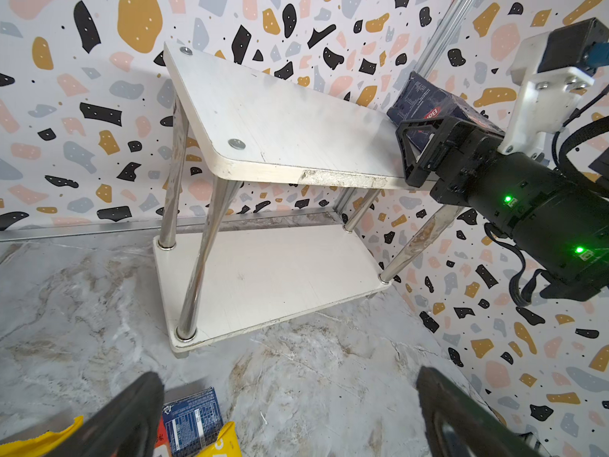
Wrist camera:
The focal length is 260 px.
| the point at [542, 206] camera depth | 0.207 metres |
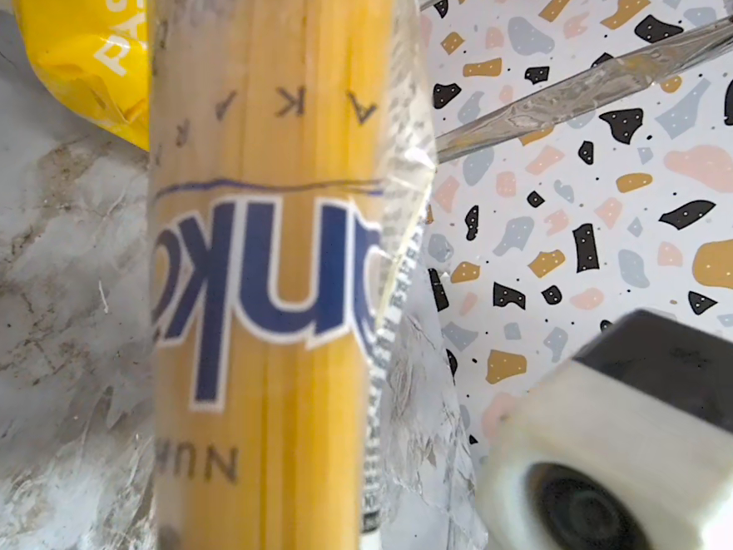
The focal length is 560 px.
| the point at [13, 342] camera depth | 0.250 metres |
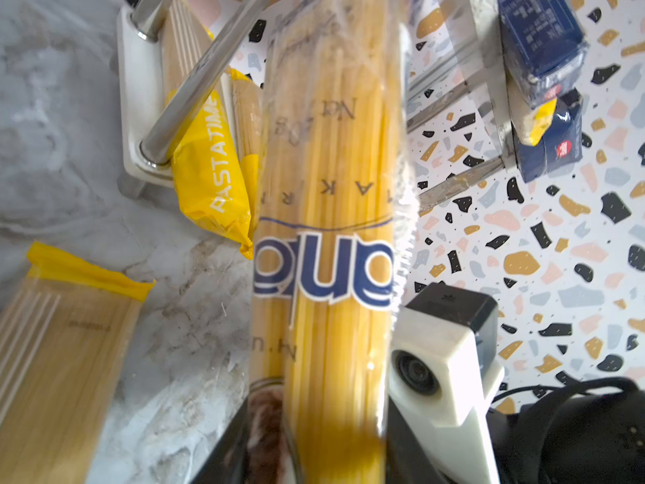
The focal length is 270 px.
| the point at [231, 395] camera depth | 0.300 metres |
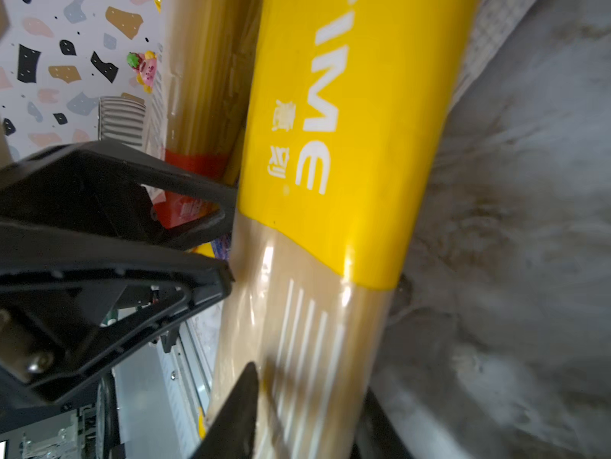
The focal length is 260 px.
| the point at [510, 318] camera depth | 0.083 metres |
